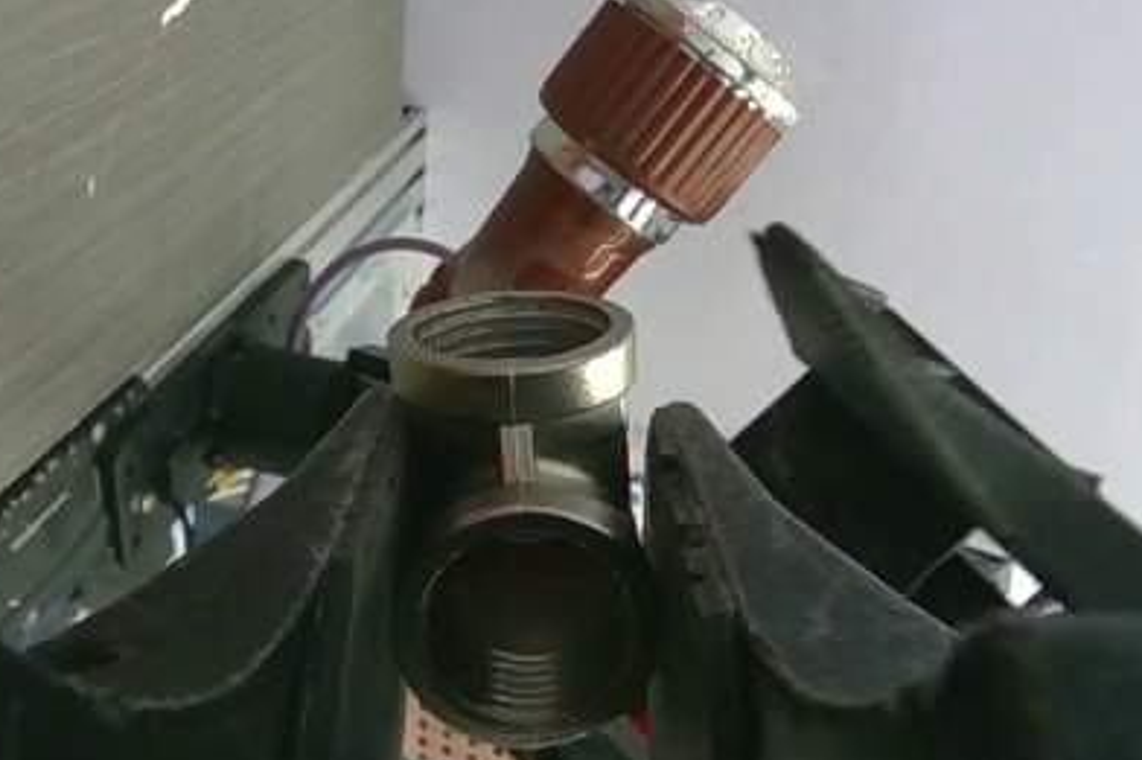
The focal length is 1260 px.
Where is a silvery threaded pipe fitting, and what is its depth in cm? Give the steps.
Position in the image: (525, 572)
Endpoints: (514, 292), (527, 746)
Size in pixels = sqrt((527 - 514)^2 + (746 - 292)^2) = 454 px
Actual size ≈ 4.7 cm
Distance = focal length * actual size / size in pixels = 1260 * 4.7 / 454 = 13.0 cm
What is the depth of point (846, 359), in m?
0.227
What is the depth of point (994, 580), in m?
0.267
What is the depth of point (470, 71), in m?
0.833
